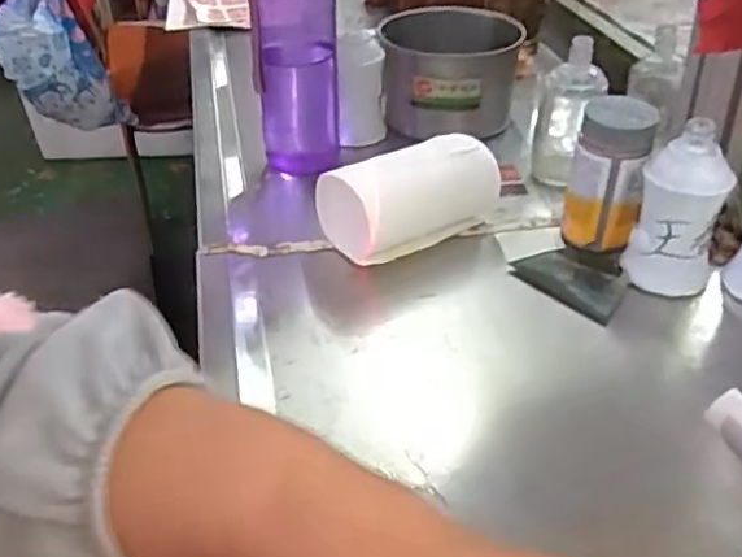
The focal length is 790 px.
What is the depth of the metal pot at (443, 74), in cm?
78.5
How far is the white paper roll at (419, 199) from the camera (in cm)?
62.1
